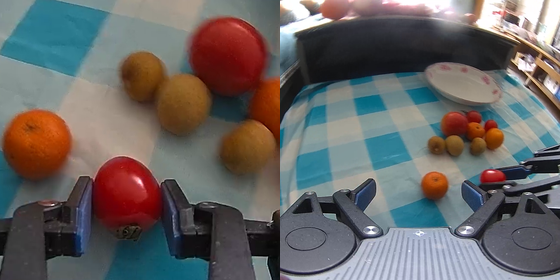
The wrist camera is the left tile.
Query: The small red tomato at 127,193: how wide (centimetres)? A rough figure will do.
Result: Best guess: 3 centimetres.
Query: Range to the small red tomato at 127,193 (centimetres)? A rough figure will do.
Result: The small red tomato at 127,193 sits about 13 centimetres away.
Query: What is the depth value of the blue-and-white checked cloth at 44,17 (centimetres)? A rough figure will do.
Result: The blue-and-white checked cloth at 44,17 sits about 23 centimetres away.
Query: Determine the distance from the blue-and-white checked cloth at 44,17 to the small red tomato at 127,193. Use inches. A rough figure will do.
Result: Roughly 6 inches.
